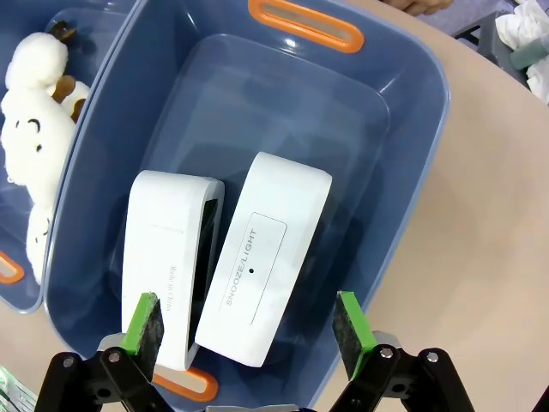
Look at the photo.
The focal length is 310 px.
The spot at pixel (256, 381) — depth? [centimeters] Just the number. 22.0
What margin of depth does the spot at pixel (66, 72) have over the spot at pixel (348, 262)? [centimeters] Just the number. 3.4
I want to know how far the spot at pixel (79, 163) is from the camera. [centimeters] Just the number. 16.6
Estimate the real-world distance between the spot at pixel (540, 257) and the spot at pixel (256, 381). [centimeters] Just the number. 30.5
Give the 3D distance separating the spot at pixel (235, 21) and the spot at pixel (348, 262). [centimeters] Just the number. 19.8
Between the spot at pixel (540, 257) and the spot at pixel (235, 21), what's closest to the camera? spot at pixel (235, 21)
